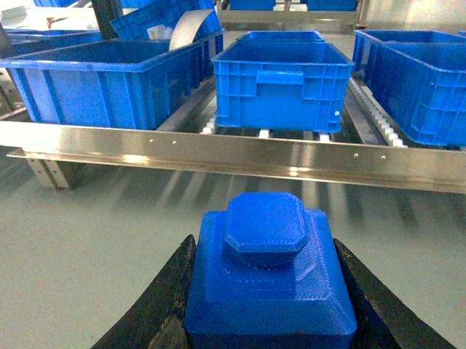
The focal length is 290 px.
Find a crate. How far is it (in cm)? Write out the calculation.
Location: (269, 89)
Endpoints: (216, 81), (346, 88)
Size in pixels = √((346 - 216)² + (88 - 81)²) = 130 px
Real size ≈ 29.2 cm
Depth = focal length · real size / size in pixels = 290 · 29.2 / 130 = 65.1 cm
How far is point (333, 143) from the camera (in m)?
0.619
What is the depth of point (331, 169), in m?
0.656
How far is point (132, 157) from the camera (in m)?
0.727
